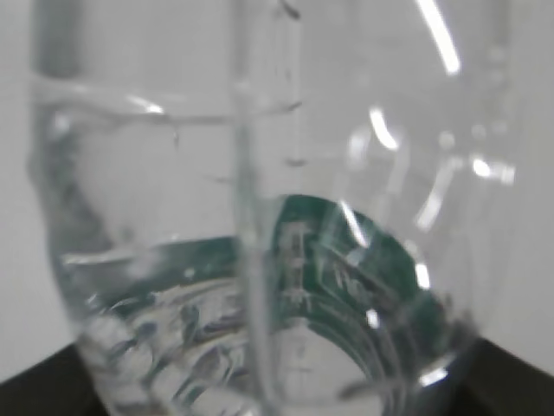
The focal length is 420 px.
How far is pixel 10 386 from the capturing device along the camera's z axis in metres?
0.065

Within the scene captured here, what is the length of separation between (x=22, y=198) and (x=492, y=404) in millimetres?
312

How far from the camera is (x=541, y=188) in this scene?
0.883ft

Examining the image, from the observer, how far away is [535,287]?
0.833ft

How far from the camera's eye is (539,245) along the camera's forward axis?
0.260 m

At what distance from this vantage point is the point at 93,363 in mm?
72

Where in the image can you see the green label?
(346,251)

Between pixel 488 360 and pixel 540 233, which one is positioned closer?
pixel 488 360

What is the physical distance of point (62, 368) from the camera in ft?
0.231

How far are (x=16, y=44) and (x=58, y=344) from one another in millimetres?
222

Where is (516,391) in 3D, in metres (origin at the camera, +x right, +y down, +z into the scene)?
(0.036, 0.030, 0.064)

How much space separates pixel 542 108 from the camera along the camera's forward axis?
0.285 meters

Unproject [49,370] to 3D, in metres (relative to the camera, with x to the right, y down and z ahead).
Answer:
(-0.038, 0.029, 0.070)

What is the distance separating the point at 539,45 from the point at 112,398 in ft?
1.099

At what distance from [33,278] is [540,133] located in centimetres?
36.1

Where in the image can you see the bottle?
(260, 287)

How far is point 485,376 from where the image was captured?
6.9 centimetres

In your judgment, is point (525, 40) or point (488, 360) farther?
point (525, 40)
